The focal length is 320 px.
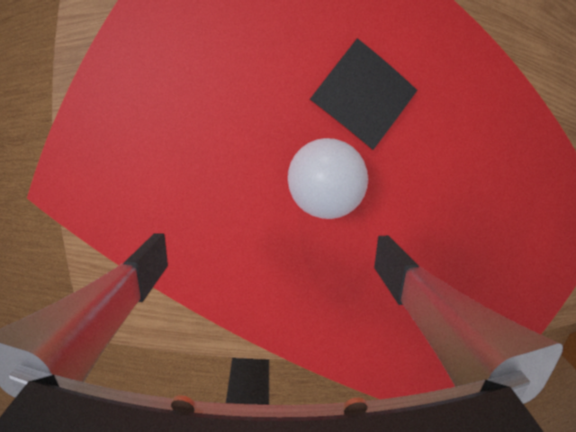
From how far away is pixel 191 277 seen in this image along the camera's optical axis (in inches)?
10.77

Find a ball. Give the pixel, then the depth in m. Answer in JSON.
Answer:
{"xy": [328, 178], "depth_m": 0.198}

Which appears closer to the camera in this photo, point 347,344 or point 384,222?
point 384,222

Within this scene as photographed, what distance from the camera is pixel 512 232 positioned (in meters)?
0.282

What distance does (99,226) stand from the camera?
0.837ft

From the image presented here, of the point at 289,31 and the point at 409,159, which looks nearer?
the point at 289,31

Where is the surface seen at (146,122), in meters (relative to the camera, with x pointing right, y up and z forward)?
(-0.114, 0.076, 0.233)

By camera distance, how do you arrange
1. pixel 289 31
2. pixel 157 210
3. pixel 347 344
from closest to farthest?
pixel 289 31
pixel 157 210
pixel 347 344

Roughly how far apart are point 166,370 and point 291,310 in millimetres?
1421

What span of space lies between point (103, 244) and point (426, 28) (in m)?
0.346

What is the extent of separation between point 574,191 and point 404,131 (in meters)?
0.251

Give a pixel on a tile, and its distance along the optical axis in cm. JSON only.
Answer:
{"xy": [364, 94], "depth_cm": 23.4}

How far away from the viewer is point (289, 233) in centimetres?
26.7

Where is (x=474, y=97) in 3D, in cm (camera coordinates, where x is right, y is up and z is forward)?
(17.0, 10.5, 24.1)

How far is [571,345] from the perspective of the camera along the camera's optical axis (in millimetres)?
1501

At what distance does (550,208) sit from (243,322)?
35.7cm

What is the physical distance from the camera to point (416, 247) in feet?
0.911

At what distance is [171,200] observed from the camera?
253mm

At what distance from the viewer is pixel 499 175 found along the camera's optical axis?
263 millimetres
